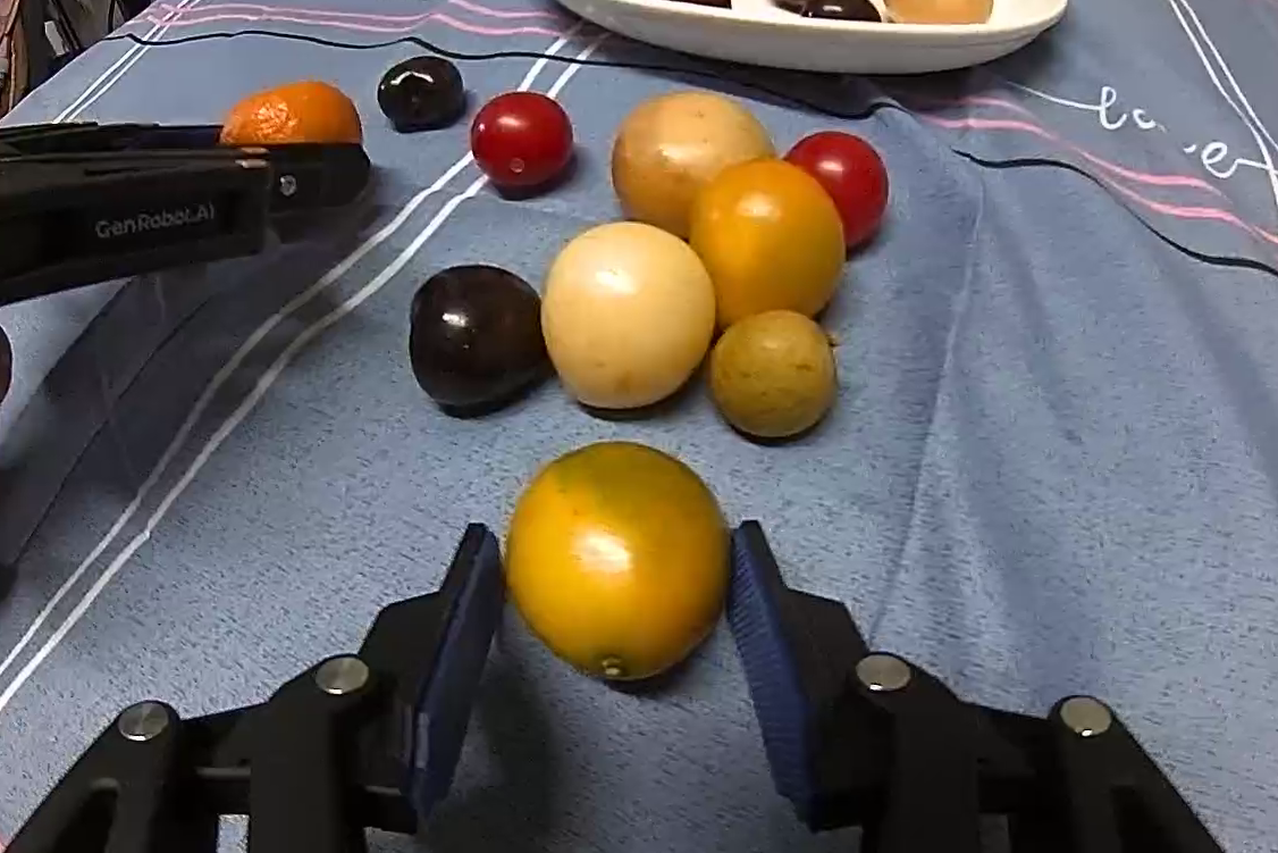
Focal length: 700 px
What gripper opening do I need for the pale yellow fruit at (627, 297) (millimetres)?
I'd say 36 mm.
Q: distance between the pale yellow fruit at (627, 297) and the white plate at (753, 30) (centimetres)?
I'd say 11.9 cm.
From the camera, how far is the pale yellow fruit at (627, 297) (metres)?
The camera is 0.137 m from the pale yellow fruit at (627, 297).
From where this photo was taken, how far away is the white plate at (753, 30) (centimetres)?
About 20.0 cm.
